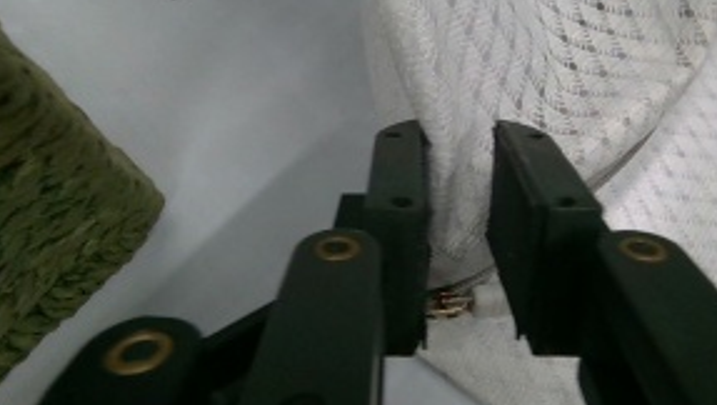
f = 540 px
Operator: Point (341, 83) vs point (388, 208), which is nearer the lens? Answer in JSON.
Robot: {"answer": "point (388, 208)"}
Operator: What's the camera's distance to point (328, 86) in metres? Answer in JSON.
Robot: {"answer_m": 0.139}
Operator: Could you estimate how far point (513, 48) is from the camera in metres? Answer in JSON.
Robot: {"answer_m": 0.124}
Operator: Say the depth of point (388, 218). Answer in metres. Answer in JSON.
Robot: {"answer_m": 0.076}
